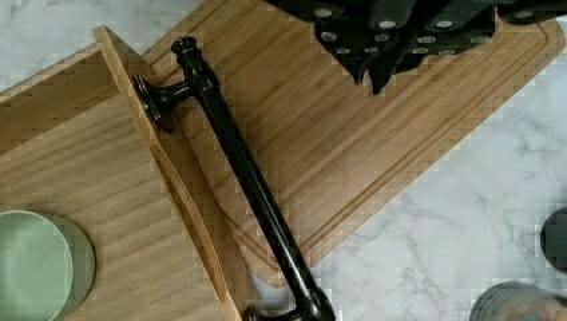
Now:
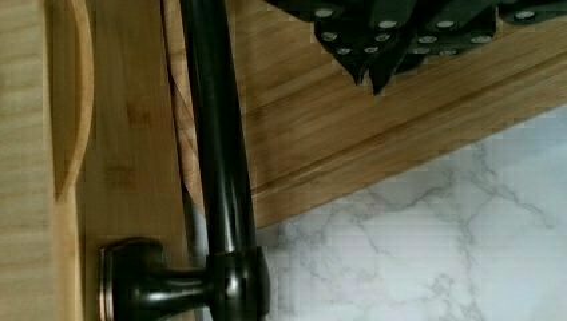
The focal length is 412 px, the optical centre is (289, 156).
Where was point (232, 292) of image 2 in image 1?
[315, 314]
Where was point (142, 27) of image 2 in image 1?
[199, 182]
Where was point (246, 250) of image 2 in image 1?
[315, 292]
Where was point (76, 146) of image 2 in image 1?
[214, 269]
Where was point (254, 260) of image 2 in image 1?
[320, 296]
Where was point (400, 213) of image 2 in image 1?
[373, 241]
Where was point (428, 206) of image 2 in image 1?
[387, 232]
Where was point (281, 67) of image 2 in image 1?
[281, 178]
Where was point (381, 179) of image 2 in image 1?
[358, 225]
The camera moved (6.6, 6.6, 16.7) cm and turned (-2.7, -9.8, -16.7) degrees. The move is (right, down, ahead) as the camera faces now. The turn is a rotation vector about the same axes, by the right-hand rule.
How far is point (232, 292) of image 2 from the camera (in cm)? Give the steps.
In image 1: (315, 314)
Lens distortion: small
With the camera's turn undone = (315, 314) rotated by (2.7, 9.8, 16.7) degrees = (341, 306)
Shift in x = 341 - 232 = 109 px
Pixels from centre = 341 - 289 = 52 px
Depth = (focal length * move right - pixels from centre * move ahead) / shift = (412 * 6.6 - 52 * 16.7) / 109 = (2719.2 - 868.4) / 109 = 1850.8 / 109 = 17.0 cm
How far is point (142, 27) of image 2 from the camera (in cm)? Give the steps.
In image 1: (199, 182)
Lens distortion: small
With the camera's turn undone = (199, 182) rotated by (2.7, 9.8, 16.7) degrees = (269, 146)
Shift in x = 269 - 142 = 127 px
Pixels from centre = 269 - 289 = -20 px
Depth = (focal length * move right - pixels from centre * move ahead) / shift = (412 * 6.6 - (-20) * 16.7) / 127 = (2719.2 - (-334)) / 127 = 3053.2 / 127 = 24.0 cm
